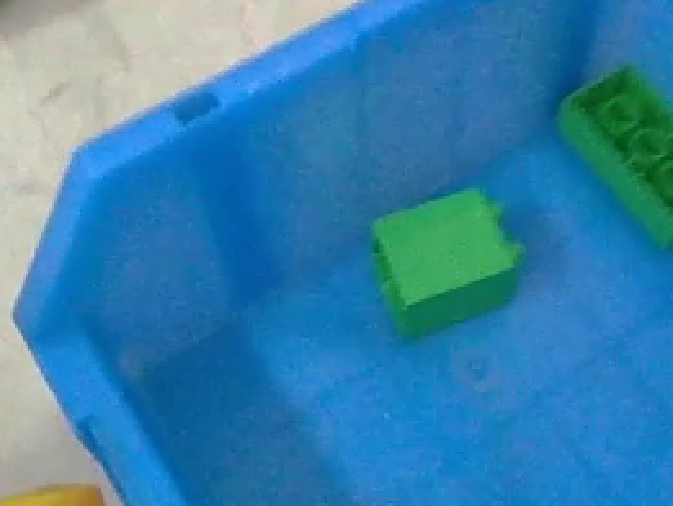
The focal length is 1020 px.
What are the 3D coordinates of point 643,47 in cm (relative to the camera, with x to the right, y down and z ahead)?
(11.0, -7.3, 34.8)

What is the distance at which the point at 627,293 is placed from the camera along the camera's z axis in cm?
35.1

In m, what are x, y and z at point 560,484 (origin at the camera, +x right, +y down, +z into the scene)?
(0.072, 0.073, 0.324)

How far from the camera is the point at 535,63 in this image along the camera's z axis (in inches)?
13.19

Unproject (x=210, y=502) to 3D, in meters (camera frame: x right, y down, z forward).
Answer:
(-0.038, 0.076, 0.329)

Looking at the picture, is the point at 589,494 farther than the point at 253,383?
No

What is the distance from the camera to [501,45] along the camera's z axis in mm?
312

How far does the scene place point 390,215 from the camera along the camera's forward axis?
0.36 metres

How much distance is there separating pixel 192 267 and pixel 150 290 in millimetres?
14

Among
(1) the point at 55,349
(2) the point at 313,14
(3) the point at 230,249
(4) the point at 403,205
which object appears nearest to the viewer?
(1) the point at 55,349

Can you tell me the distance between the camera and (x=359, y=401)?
0.34m

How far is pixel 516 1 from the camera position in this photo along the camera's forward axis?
29.8 centimetres

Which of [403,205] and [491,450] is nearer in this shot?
[491,450]

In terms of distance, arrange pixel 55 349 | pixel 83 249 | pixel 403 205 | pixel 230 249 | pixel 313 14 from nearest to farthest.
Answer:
pixel 83 249
pixel 55 349
pixel 230 249
pixel 403 205
pixel 313 14

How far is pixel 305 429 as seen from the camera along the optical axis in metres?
0.34

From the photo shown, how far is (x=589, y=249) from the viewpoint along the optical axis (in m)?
0.36

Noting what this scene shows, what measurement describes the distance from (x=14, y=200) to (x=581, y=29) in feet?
0.69

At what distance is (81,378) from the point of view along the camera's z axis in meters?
0.29

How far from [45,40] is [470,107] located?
0.18 m

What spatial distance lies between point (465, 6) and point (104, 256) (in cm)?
12.1

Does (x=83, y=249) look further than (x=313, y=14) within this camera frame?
No

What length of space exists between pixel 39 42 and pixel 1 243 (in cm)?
8.8

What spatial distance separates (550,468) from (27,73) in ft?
0.81
